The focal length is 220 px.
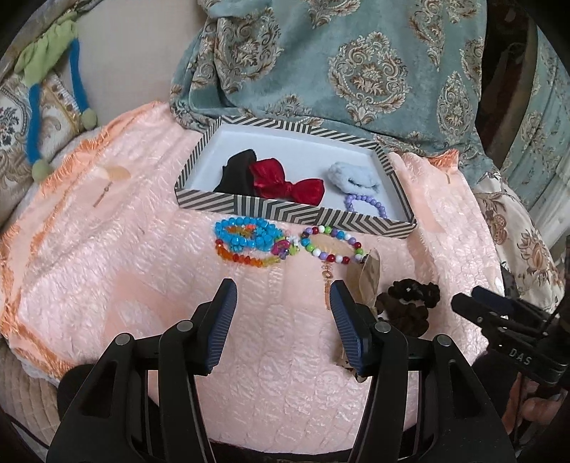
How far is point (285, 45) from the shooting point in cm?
34.8

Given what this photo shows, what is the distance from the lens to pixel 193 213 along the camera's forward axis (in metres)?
0.265

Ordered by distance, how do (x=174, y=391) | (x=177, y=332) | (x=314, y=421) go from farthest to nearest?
(x=314, y=421) → (x=177, y=332) → (x=174, y=391)

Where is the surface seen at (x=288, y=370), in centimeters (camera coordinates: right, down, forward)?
(0.6, 12.2, 17.0)

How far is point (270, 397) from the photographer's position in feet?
0.505

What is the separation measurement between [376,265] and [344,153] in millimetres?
278

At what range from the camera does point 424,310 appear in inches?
7.56

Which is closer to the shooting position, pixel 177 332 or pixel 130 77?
pixel 177 332

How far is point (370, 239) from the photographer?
282 millimetres

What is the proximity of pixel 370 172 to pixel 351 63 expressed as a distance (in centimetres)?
30.7

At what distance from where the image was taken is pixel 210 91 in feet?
1.337

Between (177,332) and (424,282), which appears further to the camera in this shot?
(424,282)

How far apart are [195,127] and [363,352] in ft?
1.551

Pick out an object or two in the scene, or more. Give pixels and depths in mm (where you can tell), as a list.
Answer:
- pale blue scrunchie (352, 174): 306 mm
- blue bead bracelets (245, 235)
- pink quilted cloth (107, 249): 189 mm
- multicoloured bead bracelet (329, 244)
- orange-red bead strand (245, 259)
- lilac bead bracelet (365, 204)

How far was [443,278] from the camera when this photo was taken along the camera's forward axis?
0.228 meters

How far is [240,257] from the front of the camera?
9.17 inches

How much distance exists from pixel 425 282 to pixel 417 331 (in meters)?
0.081

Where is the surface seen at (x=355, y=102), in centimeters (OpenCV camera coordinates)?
(17.4, -31.2, 43.4)
